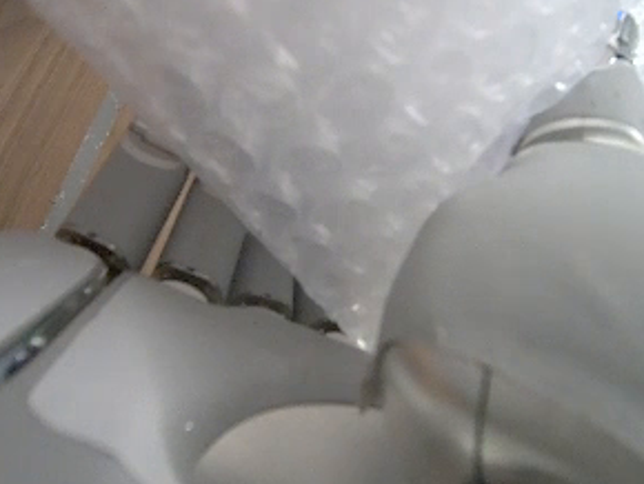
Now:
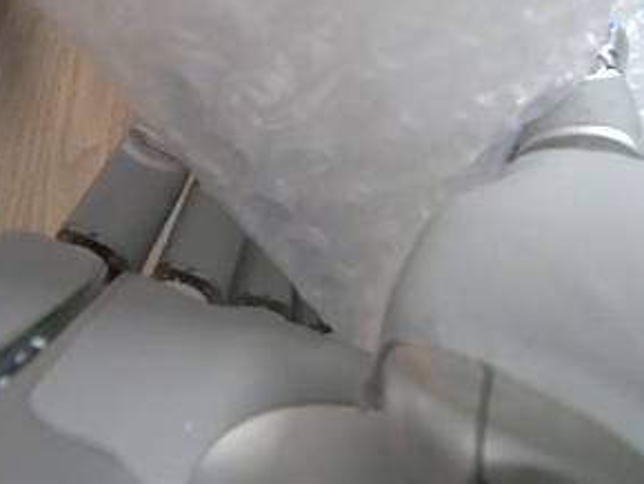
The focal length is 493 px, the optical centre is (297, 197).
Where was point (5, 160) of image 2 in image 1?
out of view
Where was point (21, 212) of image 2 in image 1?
out of view
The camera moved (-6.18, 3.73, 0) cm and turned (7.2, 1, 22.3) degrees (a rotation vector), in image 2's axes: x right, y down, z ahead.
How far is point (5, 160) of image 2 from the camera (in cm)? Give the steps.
Match in image 1: out of view, so can't triangulate
Depth by eye ≈ 25.8 cm
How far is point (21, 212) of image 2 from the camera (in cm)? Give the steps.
Match in image 1: out of view, so can't triangulate
Depth by eye ≈ 25.5 cm
